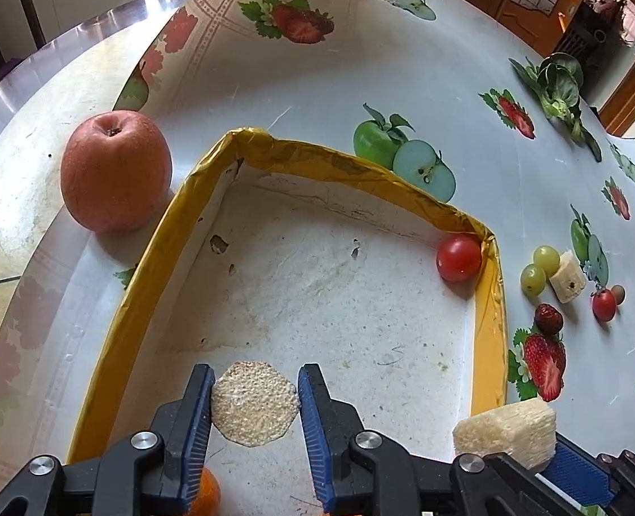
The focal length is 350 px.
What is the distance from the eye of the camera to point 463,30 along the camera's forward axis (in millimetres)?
359

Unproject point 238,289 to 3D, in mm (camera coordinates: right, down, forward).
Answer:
(-44, 18, 190)

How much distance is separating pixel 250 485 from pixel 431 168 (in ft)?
0.84

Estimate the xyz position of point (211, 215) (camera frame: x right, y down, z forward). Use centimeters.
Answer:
(-6.1, -2.6, 19.7)

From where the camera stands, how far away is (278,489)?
146 mm

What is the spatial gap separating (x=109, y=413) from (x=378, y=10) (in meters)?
0.43

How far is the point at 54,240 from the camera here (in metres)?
0.17

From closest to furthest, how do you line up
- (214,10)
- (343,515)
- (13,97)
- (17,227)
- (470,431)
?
(343,515)
(470,431)
(17,227)
(214,10)
(13,97)

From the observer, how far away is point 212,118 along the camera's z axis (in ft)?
0.78

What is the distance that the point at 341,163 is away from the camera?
205 mm

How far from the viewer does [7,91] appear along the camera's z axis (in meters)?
0.28

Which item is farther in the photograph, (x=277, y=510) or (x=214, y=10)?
(x=214, y=10)

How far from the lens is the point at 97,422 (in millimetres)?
109

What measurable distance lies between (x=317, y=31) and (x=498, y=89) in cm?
21.8

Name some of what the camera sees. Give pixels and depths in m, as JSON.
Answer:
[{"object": "yellow-rimmed white tray", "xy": [493, 309], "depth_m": 0.194}, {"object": "red apple", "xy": [116, 177], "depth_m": 0.151}, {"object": "pale round fruit slice", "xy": [253, 410], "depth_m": 0.104}, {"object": "cherry tomato", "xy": [459, 258], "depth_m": 0.211}]

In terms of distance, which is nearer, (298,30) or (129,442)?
(129,442)

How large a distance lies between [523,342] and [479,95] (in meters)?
0.25

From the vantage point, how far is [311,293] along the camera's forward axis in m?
0.20
